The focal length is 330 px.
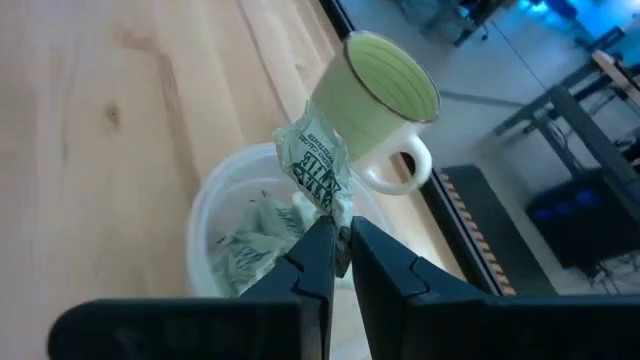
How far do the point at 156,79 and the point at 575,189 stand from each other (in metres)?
2.56

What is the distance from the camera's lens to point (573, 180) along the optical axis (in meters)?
2.12

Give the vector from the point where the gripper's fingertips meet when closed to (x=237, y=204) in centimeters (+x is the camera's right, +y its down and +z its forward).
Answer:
(-4.6, -0.7, 3.3)

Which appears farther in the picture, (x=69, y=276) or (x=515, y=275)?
(x=515, y=275)

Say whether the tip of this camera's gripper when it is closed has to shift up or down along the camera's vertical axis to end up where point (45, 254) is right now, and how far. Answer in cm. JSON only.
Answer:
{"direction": "down", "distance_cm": 2.1}

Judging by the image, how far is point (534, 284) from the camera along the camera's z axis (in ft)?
6.07

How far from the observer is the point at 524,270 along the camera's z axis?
6.126ft

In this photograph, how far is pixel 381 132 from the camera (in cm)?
22.3

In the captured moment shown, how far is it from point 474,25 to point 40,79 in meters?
3.99

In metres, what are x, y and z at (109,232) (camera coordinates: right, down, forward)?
(-0.120, 0.031, 0.186)

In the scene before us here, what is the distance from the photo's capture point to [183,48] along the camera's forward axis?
0.29m

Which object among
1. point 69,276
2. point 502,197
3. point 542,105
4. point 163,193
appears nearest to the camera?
point 69,276

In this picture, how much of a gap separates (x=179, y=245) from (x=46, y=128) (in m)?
0.11

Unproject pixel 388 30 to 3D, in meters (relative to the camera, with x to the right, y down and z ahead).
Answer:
(0.598, -1.259, 2.772)

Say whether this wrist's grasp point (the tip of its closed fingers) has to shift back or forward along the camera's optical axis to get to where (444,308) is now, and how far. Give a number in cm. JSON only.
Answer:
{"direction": "back", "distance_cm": 5.8}

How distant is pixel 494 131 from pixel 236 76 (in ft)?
9.49

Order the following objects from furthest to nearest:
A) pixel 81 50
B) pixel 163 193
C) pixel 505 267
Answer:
pixel 505 267 → pixel 81 50 → pixel 163 193

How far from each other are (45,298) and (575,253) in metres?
2.62

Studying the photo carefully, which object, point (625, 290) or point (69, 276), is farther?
point (625, 290)

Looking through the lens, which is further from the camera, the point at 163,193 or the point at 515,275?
the point at 515,275

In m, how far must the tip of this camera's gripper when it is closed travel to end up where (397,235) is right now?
0.20

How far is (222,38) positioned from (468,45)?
4012 mm

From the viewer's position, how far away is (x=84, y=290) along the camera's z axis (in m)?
0.17

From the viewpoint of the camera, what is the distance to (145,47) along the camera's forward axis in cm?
26.9

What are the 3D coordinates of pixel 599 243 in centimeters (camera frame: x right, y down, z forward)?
(170.9, 39.8, 196.1)

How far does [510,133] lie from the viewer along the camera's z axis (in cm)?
285.7

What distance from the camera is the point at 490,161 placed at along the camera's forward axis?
2.40m
